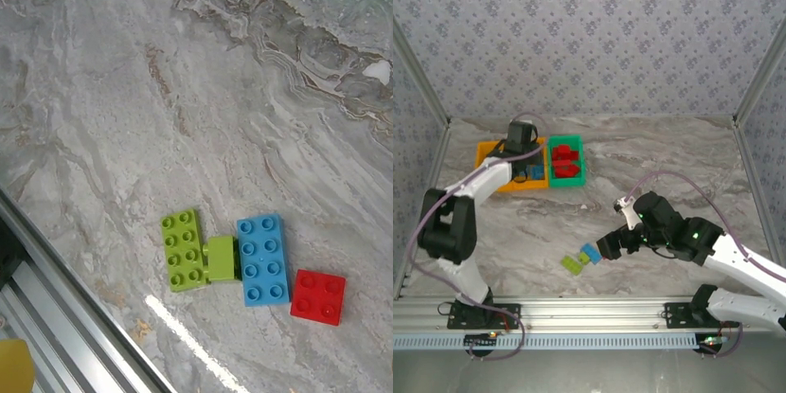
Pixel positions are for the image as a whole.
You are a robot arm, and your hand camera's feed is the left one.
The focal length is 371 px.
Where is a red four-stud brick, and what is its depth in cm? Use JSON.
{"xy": [319, 296], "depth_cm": 24.4}
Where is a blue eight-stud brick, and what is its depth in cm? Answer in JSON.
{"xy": [263, 259], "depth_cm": 26.4}
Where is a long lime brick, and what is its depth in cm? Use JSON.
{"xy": [181, 250], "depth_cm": 30.0}
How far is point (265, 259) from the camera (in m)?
0.263
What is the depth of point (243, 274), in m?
0.266
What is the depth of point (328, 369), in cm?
24.8
